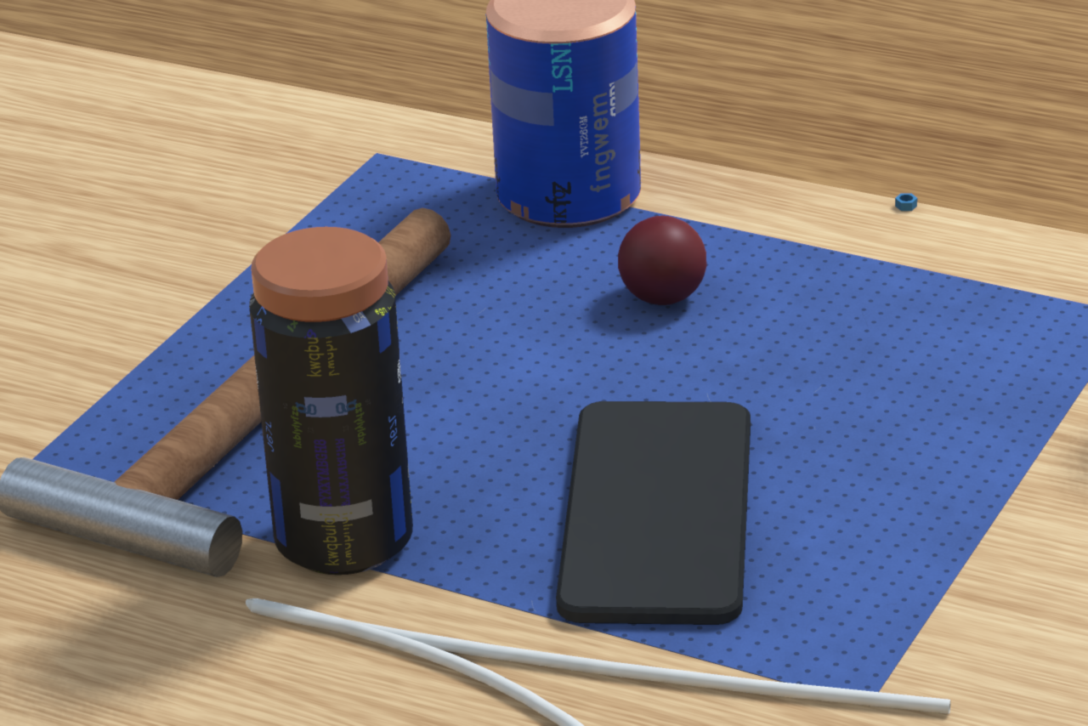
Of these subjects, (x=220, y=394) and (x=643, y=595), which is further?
(x=220, y=394)

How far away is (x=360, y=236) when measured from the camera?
1.346 m

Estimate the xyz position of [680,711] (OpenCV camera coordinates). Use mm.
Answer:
(55, 140, 1300)

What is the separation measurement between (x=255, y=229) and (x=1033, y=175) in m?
1.691

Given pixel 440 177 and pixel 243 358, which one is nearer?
pixel 243 358

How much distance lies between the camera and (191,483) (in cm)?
143.6

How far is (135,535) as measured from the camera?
4.564ft

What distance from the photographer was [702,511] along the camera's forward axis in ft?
4.602

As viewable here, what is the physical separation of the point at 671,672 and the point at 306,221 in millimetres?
427

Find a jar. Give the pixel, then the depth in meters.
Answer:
(331, 399), 1.334 meters

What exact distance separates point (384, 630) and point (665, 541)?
0.423ft

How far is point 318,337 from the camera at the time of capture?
1318mm

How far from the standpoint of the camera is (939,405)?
4.857 ft

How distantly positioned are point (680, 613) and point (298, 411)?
0.178 m

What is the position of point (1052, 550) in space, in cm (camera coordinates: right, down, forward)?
(21.6, 8.0, 138.2)

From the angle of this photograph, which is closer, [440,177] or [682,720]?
[682,720]

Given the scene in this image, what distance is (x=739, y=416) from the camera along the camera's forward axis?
146.5cm

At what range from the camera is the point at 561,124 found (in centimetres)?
159.8
